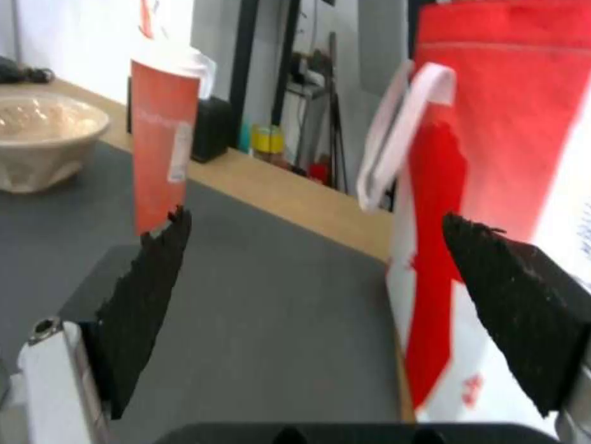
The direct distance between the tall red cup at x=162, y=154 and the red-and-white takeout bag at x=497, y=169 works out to 34 centimeters.
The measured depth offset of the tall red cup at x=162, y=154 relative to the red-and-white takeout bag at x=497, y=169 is 16 centimeters.
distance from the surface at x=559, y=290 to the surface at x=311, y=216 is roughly 51 centimeters
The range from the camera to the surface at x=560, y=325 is 8 centimeters.
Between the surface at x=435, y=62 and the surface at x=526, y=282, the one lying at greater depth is the surface at x=435, y=62.
